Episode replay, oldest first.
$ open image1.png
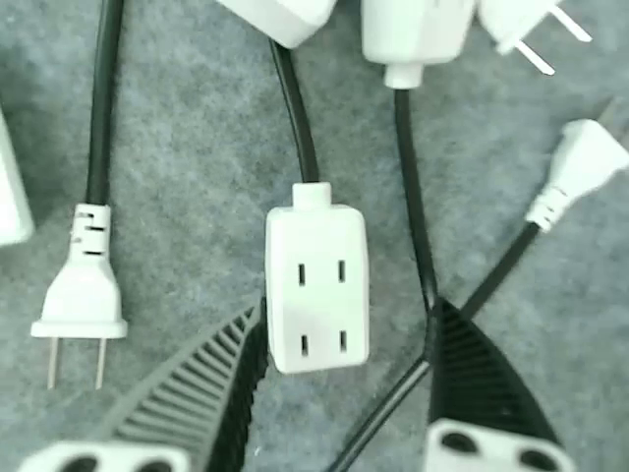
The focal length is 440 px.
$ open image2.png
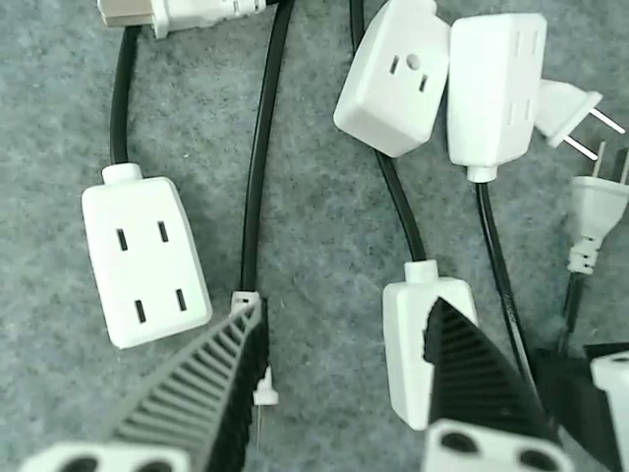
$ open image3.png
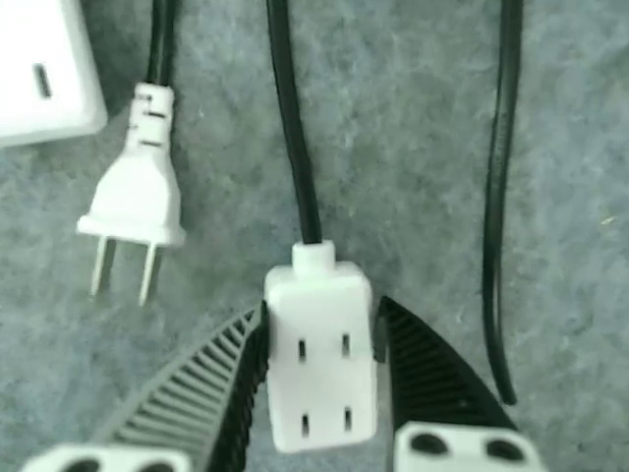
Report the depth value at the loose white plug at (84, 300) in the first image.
About 12.7 cm from the camera.
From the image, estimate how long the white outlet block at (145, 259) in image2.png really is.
Looks like 5.0 cm.
